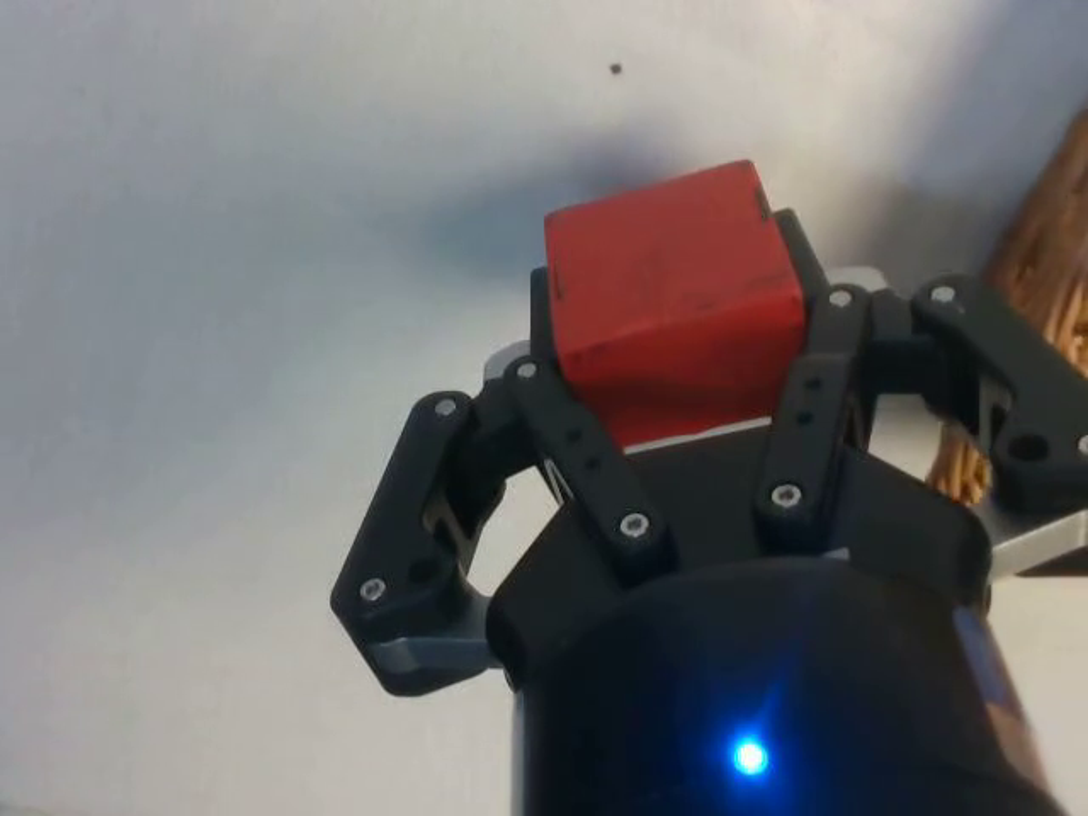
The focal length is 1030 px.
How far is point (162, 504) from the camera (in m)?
0.349
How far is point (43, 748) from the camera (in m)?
0.453
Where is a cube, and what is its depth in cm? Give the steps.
Pixel: (672, 281)
Endpoints: (554, 341), (797, 277)
Apparent size = sqrt((797 - 554)**2 + (341 - 277)**2) = 251 px
Real size ~ 4.3 cm
Distance from the camera = focal length * real size / apparent size = 1030 * 4.3 / 251 = 17.6 cm
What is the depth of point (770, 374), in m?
0.184
